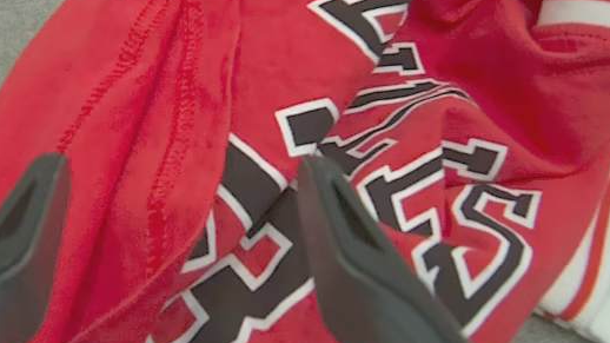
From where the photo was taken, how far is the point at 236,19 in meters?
0.17

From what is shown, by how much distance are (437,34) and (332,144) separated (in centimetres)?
7.0

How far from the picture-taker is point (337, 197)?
9.7 centimetres

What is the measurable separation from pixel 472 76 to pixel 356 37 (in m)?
0.05

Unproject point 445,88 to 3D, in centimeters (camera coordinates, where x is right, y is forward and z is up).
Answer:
(4.7, 21.3, 2.9)

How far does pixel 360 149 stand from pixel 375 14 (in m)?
0.04

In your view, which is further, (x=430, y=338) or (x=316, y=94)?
(x=316, y=94)

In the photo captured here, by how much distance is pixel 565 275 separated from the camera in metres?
0.19

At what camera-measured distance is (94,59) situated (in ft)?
0.51

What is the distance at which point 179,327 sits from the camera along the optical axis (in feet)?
0.49

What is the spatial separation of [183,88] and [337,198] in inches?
2.94

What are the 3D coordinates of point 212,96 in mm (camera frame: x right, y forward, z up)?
(-25, 155, 21)

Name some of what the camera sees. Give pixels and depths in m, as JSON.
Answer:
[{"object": "garment", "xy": [353, 127], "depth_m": 0.192}]

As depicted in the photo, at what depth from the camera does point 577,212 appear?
0.19 metres

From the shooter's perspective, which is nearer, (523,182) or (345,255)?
(345,255)

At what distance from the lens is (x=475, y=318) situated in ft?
0.51

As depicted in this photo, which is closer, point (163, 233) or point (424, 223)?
point (163, 233)

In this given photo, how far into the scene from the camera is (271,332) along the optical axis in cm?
15.2
